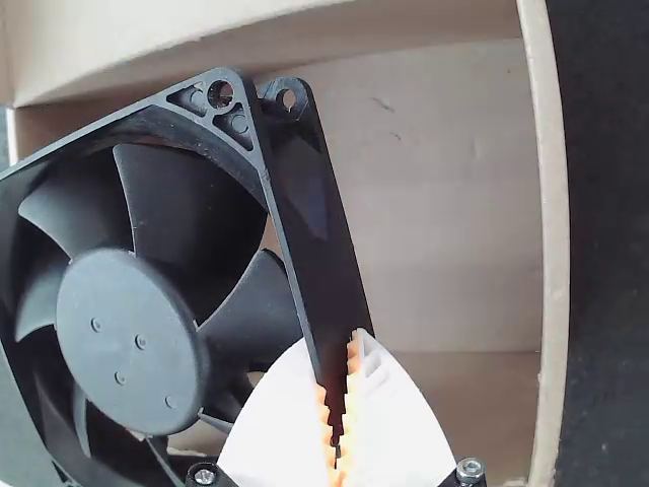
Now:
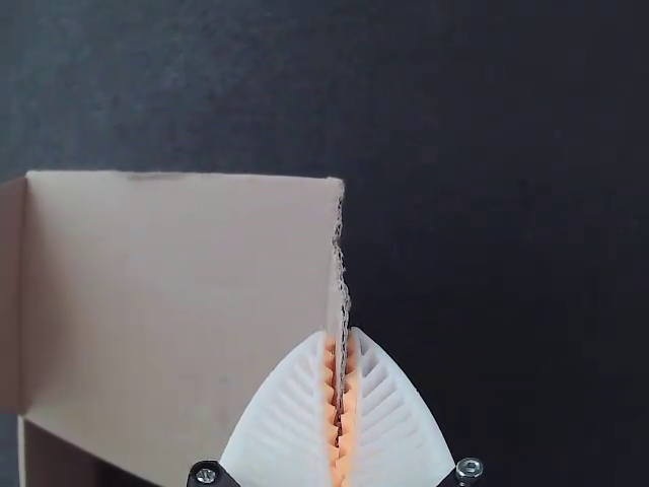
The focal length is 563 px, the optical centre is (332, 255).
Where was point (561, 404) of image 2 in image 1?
out of view
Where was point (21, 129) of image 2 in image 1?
out of view
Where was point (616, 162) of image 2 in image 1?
out of view
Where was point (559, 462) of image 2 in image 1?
out of view
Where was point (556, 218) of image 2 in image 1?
out of view
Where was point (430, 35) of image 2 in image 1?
out of view
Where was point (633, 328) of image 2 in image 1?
out of view
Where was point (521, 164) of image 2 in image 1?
out of view
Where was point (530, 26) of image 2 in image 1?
out of view
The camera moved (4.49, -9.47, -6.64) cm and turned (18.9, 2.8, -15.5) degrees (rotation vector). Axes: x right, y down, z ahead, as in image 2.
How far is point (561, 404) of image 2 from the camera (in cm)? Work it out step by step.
In image 1: out of view, so can't triangulate
Estimated depth ≈ 23.8 cm
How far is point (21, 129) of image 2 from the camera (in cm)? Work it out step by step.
In image 1: out of view, so can't triangulate
Estimated depth ≈ 41.4 cm
